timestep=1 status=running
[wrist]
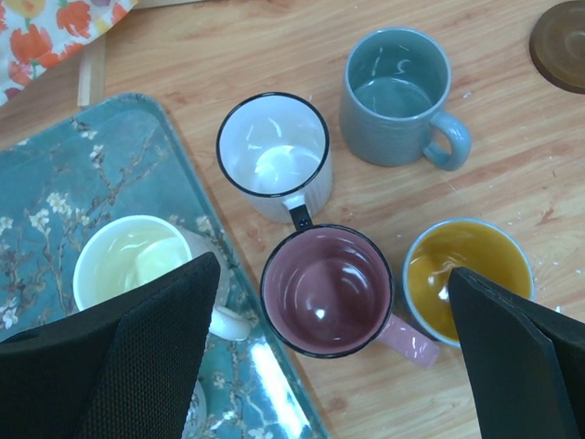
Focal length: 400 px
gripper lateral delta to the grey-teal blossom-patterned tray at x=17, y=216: left 32.2 cm
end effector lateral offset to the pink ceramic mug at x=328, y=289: left 0.7 cm
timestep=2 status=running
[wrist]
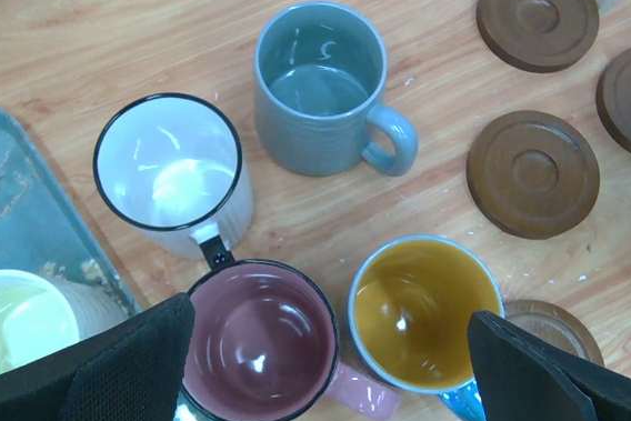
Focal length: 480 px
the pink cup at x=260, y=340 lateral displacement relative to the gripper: left 5.3 cm
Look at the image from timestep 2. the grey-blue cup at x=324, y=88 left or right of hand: left
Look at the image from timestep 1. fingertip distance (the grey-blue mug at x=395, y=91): 31.5 cm
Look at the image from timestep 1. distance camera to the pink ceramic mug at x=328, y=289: 36.4 cm
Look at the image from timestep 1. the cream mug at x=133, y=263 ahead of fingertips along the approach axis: 11.7 cm
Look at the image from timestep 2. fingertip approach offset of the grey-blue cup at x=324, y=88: 28.2 cm
